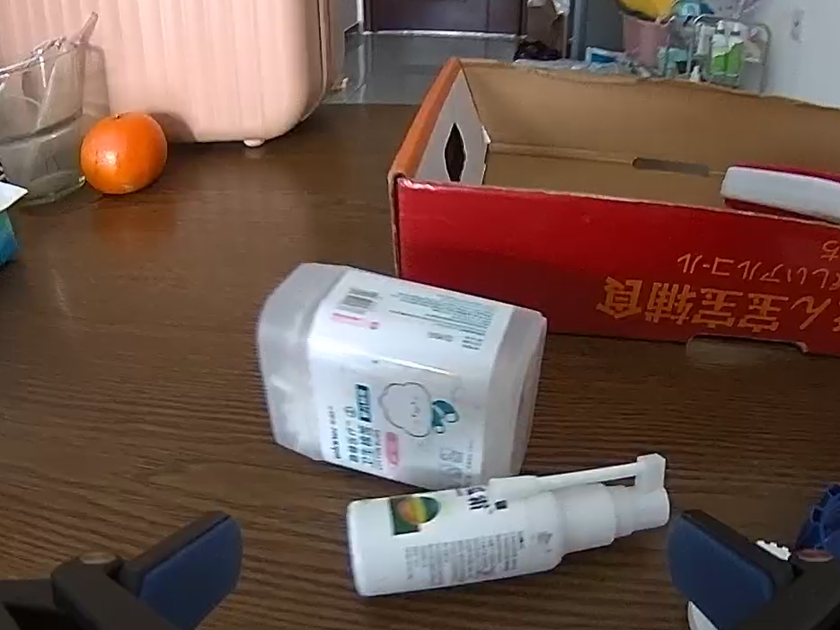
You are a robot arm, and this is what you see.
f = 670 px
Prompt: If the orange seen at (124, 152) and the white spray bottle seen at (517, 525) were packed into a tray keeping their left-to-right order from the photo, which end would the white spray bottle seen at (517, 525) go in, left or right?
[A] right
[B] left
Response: A

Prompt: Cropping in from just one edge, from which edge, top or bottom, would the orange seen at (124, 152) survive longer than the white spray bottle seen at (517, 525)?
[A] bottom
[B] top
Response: A

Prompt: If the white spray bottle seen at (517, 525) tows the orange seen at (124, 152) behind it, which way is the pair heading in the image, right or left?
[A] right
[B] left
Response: A

